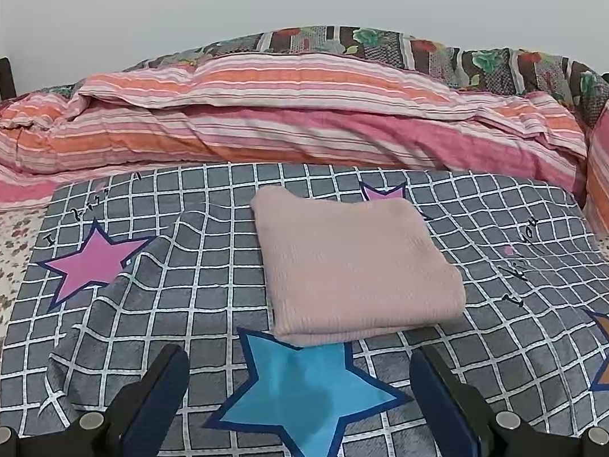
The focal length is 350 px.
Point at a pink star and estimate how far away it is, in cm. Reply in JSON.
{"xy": [98, 261], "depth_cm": 42.7}
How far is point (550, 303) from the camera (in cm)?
35.3
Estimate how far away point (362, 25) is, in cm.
66.3
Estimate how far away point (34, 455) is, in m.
0.06
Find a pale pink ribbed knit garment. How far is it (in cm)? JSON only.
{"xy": [347, 271], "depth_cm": 36.0}
